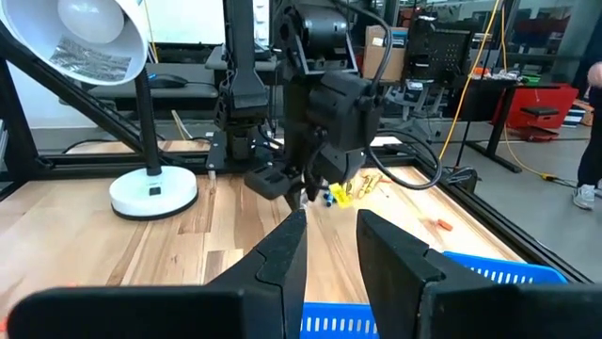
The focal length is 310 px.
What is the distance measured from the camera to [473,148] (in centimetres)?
317.0

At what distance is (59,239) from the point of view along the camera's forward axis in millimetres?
388

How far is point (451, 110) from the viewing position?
3.311m

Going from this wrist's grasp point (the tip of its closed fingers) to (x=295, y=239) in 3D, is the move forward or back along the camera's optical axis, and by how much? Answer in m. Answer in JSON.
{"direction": "back", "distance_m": 0.031}

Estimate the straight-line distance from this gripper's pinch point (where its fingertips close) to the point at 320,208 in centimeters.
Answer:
38.4

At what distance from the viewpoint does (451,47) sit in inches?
81.68

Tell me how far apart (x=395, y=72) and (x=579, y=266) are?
1561 mm

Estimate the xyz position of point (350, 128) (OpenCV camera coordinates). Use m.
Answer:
(0.043, -0.040, 0.306)

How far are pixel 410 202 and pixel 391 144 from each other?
0.757ft

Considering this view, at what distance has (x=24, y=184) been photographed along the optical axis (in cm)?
50.8

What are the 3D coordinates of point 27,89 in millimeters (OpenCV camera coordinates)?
(-2445, -686, 2636)

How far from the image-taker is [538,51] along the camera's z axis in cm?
368.1

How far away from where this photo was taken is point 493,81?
2329 mm

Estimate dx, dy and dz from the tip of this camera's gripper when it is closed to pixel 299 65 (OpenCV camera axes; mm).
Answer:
(-19, -126, 209)

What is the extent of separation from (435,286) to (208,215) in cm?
43.9

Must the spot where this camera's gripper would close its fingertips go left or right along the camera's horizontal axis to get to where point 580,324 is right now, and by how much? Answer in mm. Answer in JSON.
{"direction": "right", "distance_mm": 21}

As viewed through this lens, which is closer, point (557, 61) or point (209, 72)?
point (209, 72)

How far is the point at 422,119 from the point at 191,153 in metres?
3.294

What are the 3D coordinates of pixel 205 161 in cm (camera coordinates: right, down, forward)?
(-19.6, -1.4, 58.6)

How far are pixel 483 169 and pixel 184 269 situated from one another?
2.927 m

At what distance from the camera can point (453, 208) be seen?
506 millimetres

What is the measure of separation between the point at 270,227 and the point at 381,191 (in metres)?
0.220

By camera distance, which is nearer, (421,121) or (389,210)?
(389,210)

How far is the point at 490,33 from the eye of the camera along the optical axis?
2318 millimetres

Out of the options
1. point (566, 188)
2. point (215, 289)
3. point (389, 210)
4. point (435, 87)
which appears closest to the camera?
point (215, 289)

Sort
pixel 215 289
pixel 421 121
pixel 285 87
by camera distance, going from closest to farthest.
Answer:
1. pixel 215 289
2. pixel 285 87
3. pixel 421 121

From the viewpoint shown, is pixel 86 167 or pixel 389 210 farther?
pixel 86 167
